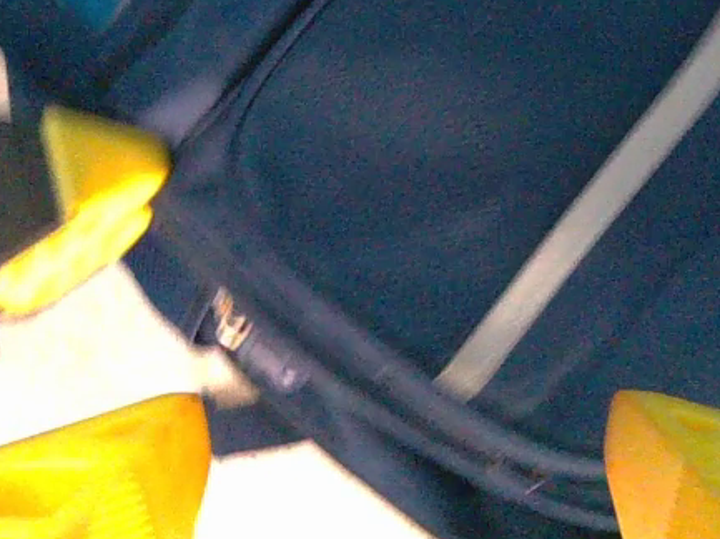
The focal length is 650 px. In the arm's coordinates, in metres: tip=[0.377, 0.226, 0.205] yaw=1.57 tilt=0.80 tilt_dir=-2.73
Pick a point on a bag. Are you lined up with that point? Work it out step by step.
Bag: at (358, 203)
Where the gripper would land if lowered straight down: (528, 394)
Offset right in the image ≈ -0.042 m
Offset up in the image ≈ 0.052 m
Image right, in the arm's axes = (cos(yaw), sin(yaw)) = (cos(1.57), sin(1.57)) = (0.001, 1.000)
Image up, in the arm's axes = (-sin(yaw), cos(yaw)) = (-1.000, 0.001)
Move = offset right · image right + offset up · image up = -0.042 · (0.001, 1.000) + 0.052 · (-1.000, 0.001) = (-0.052, -0.042) m
Goal = tip + move = (0.377, 0.226) + (-0.052, -0.042) = (0.325, 0.184) m
Distance to move = √((-0.052)² + (-0.042)²) = 0.067 m
Lined up (within 0.02 m)? 0.067 ≥ 0.02, so no
